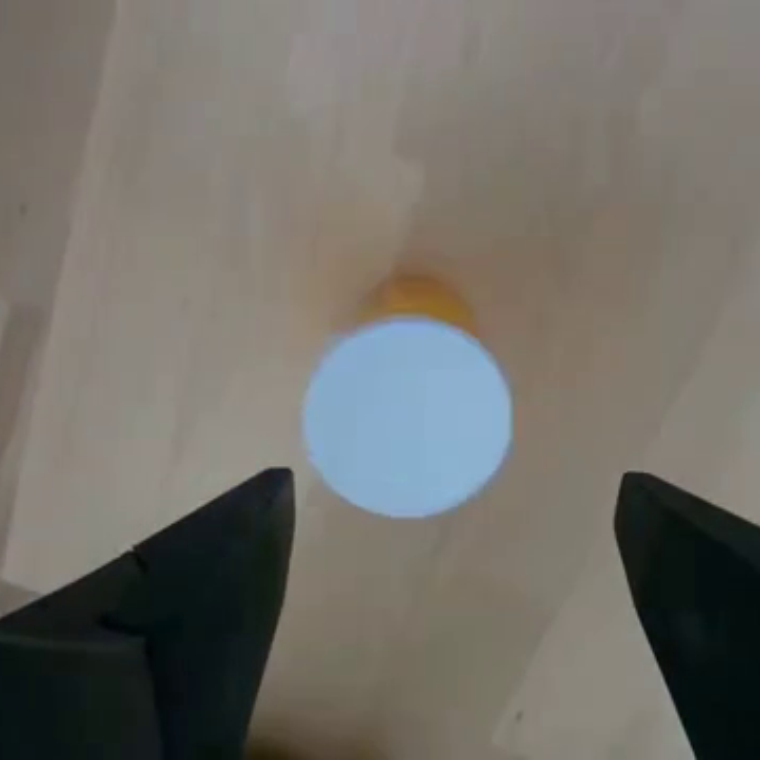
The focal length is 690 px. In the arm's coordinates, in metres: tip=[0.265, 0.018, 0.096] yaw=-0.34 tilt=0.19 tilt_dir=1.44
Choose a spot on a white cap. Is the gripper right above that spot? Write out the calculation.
White cap: at (408, 414)
Where the gripper would land: (451, 446)
Gap right in the picture ≈ -0.009 m
Gap up in the picture ≈ 0.006 m
Picture right, in the arm's axes = (cos(yaw), sin(yaw)) = (cos(-0.34), sin(-0.34)) = (0.943, -0.333)
Picture up, in the arm's axes = (-sin(yaw), cos(yaw)) = (0.333, 0.943)
Move = gap right × picture right + gap up × picture up = -0.009 × (0.943, -0.333) + 0.006 × (0.333, 0.943) = (-0.006, 0.009) m
Target = tip + move = (0.265, 0.018) + (-0.006, 0.009) = (0.259, 0.027) m
Distance to move = √((-0.006)² + 0.009²) = 0.011 m
Lined up (within 0.02 m)? 0.011 < 0.02, so yes
